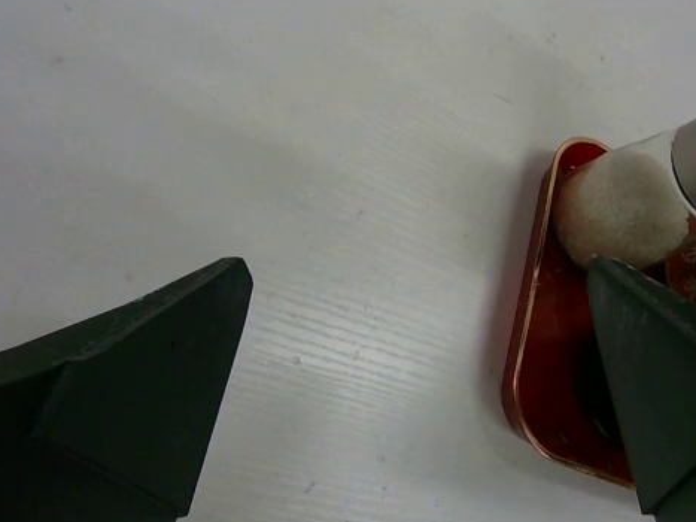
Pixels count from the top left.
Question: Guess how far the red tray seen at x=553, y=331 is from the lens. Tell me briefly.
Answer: It's roughly 28.6 centimeters from the lens.

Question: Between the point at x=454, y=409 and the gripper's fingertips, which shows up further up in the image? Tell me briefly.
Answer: The gripper's fingertips are further up in the image.

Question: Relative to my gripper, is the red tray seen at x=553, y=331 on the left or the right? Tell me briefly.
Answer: Right, that's it.

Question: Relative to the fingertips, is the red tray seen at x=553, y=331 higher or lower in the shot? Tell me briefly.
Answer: In the shot, the red tray seen at x=553, y=331 appears lower than the fingertips.

